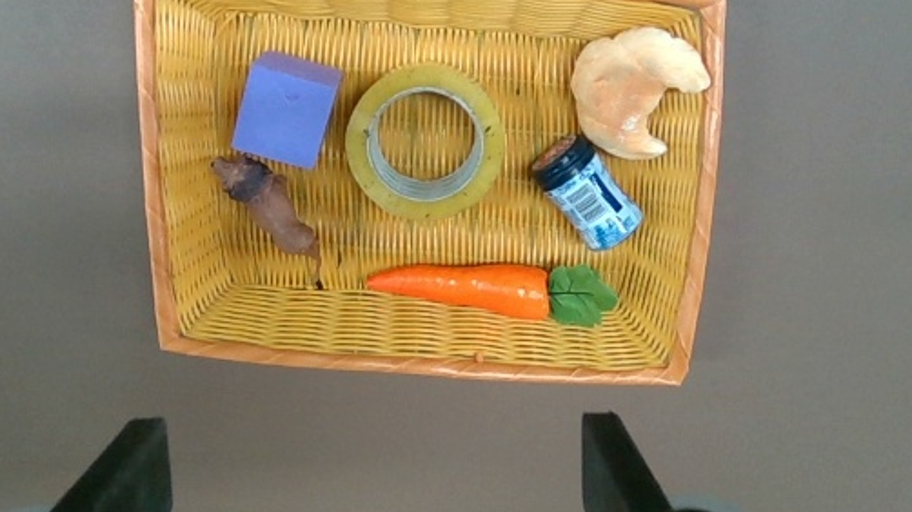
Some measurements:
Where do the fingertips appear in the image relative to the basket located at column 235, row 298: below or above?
Below.
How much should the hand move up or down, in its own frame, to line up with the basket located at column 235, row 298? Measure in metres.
Down by 0.087 m.
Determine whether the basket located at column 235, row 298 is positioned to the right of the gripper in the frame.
Nope.
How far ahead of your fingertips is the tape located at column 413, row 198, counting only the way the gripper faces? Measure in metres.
Approx. 0.343 m.
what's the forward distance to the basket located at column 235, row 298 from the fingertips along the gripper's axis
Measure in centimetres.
Approx. 38.4 cm.
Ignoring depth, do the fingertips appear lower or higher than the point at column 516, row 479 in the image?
Higher.
